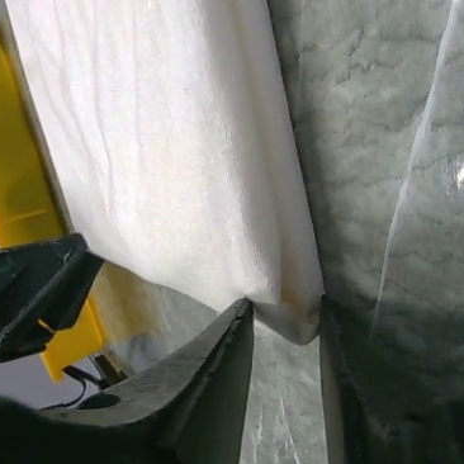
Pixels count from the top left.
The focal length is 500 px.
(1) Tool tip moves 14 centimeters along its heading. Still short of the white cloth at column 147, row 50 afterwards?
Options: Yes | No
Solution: No
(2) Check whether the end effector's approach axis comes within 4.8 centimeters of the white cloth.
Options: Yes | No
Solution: No
